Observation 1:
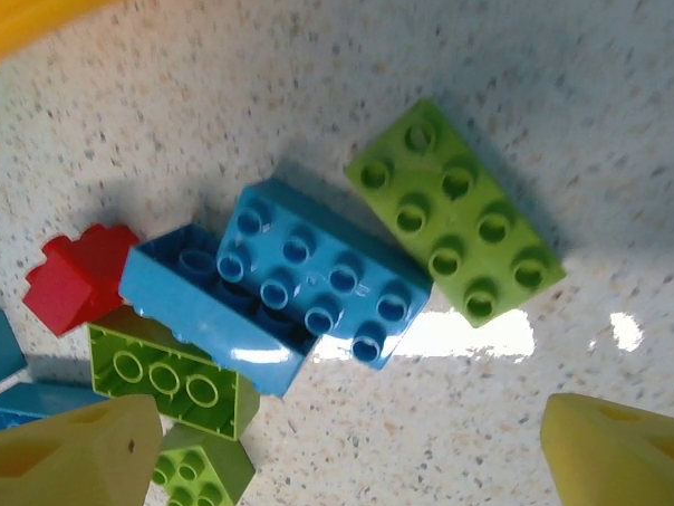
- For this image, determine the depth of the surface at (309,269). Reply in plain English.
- I'd say 13.2 cm.
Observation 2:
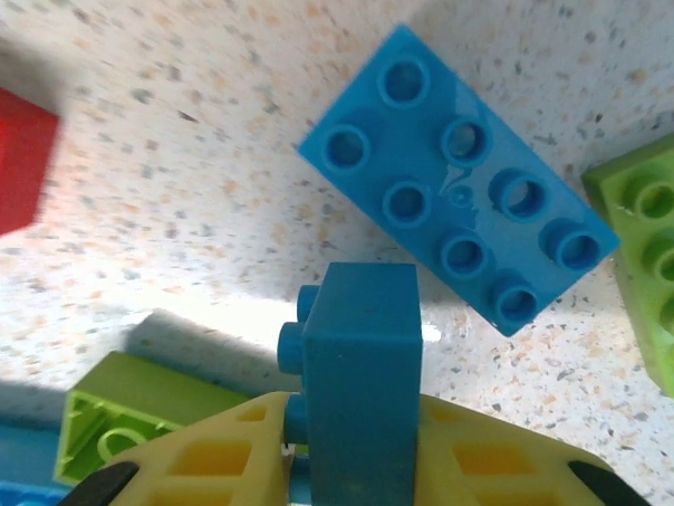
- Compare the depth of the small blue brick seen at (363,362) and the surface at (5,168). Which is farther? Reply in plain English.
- I think the surface at (5,168).
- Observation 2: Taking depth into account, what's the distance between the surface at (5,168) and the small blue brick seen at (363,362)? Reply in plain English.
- It comes to 9.2 cm.
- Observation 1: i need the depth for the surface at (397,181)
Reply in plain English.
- That's 12.5 cm.
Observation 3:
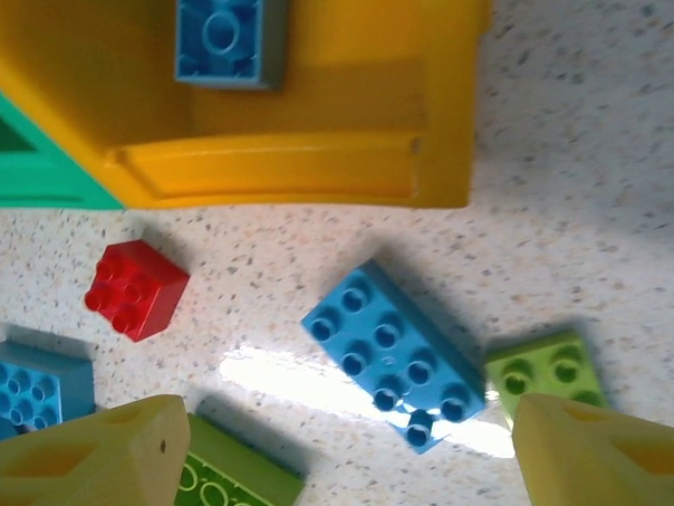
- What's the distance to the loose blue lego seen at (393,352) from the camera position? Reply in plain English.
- I'd estimate 15.0 cm.
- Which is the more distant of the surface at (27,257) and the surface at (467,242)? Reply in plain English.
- Looks like the surface at (27,257).
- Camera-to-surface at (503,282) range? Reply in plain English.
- About 15.2 cm.
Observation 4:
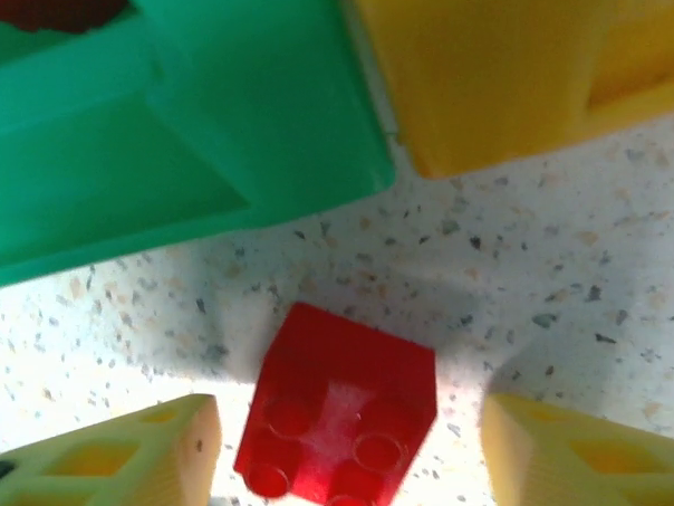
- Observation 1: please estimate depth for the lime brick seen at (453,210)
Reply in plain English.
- Its depth is about 12.3 cm.
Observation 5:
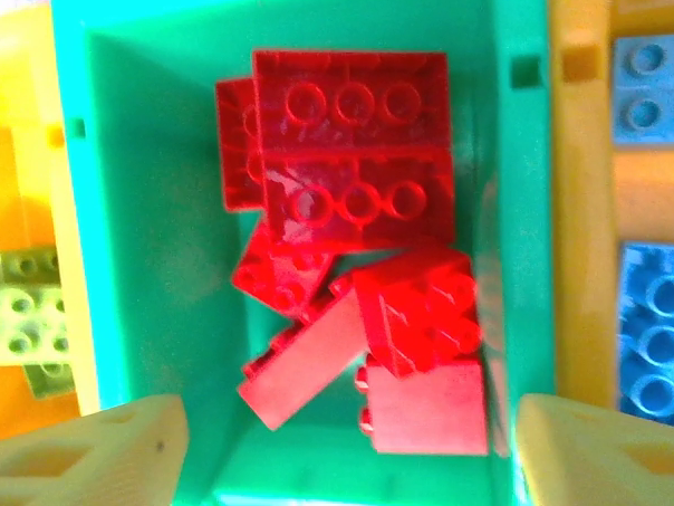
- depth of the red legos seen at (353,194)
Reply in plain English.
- Depth: 14.3 cm.
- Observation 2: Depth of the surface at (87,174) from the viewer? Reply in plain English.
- Roughly 11.4 cm from the viewpoint.
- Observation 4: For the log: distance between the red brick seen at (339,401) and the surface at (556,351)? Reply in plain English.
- Roughly 4.5 cm.
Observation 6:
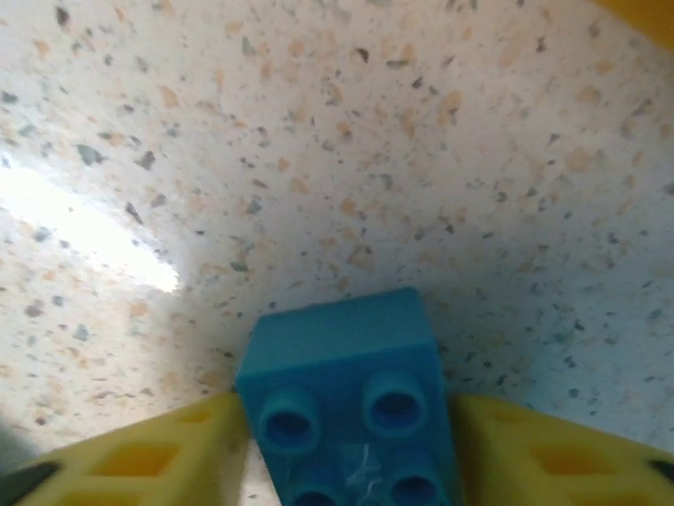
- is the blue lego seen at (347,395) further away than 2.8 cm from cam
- Yes.
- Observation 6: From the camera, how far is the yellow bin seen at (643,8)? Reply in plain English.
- Roughly 6.3 cm.
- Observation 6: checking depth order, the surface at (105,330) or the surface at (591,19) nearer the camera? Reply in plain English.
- That would be the surface at (591,19).
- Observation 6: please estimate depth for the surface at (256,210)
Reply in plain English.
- I'd say 7.8 cm.
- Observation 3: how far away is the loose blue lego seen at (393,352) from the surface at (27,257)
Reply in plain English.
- approx 20.1 cm
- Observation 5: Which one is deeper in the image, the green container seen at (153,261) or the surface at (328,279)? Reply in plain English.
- My answer is the surface at (328,279).
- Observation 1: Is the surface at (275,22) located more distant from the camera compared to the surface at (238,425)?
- No.
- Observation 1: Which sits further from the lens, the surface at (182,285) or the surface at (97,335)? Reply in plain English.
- It would be the surface at (97,335).
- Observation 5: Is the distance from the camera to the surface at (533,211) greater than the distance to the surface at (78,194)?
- No.
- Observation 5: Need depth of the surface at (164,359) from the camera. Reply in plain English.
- Close to 13.8 cm.
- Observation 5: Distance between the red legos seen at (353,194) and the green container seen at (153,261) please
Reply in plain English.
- Looks like 6.5 cm.
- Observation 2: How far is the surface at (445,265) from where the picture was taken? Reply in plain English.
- Looks like 9.0 cm.
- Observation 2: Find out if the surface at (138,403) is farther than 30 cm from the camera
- No.
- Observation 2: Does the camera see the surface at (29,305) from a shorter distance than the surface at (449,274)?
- No.
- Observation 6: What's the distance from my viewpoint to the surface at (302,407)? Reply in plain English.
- Approximately 6.5 cm.
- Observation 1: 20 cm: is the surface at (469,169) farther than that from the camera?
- No.
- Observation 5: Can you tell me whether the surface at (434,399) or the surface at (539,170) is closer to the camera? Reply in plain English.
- The surface at (539,170), by the look of it.
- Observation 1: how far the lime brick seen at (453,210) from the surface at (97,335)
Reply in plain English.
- That's roughly 13.8 cm.
